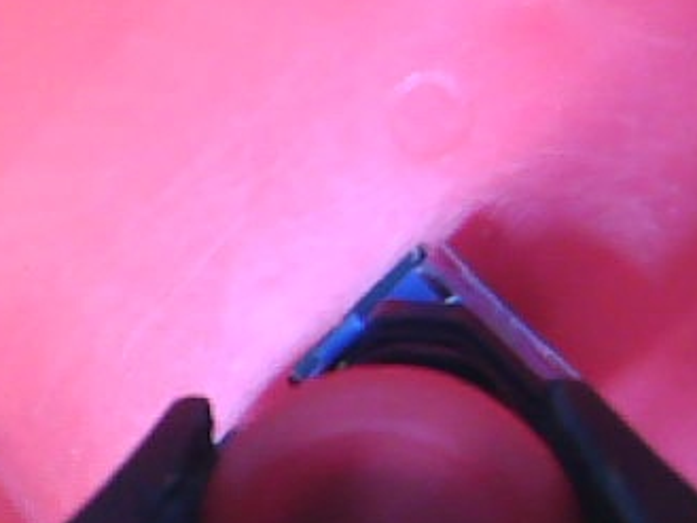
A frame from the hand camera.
Operator: What's the camera depth reading for point <664, 204>, in cm? Round it. Leave out the unit.
Robot: 17
Operator: please estimate depth for point <378, 70>
I need it in cm. Round it. Leave out the unit.
Robot: 19
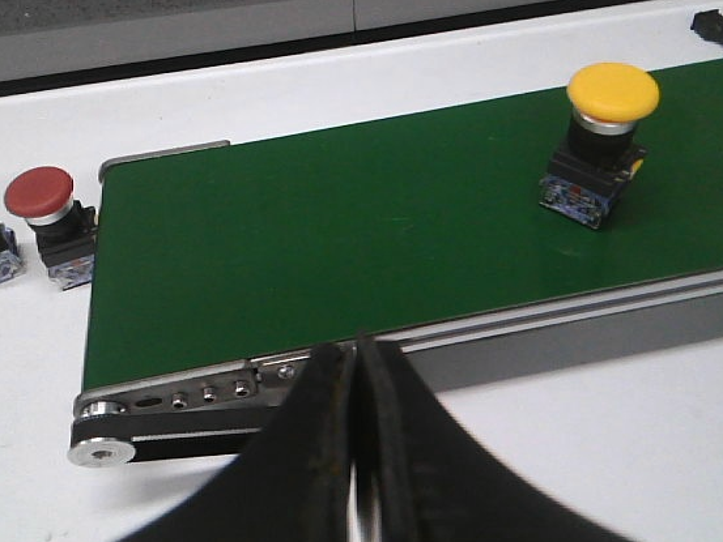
Operator: What's the camera depth reading for point <434, 367>, in cm? Round it. Leave out the unit.
Robot: 36
Operator: please estimate depth for point <33, 257>
I need it in cm. Round it. Leave out the unit.
Robot: 43
